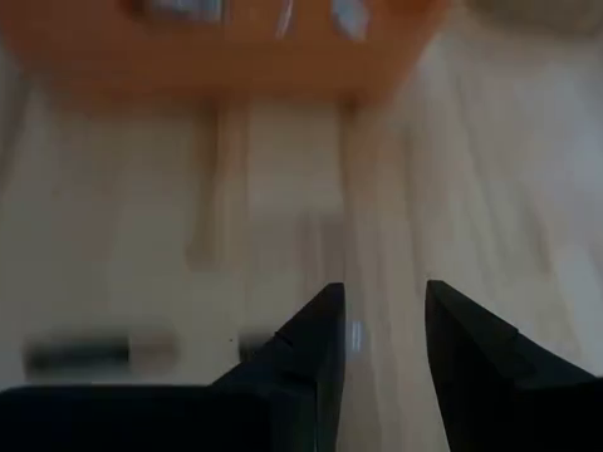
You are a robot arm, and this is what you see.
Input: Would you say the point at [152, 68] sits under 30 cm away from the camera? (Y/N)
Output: Y
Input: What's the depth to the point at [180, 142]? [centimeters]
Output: 18.5
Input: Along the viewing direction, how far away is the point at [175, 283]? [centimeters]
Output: 15.7
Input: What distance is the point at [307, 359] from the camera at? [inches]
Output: 2.6
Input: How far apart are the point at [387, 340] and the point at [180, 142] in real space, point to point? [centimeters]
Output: 12.2
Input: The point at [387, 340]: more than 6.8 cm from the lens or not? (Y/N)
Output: Y
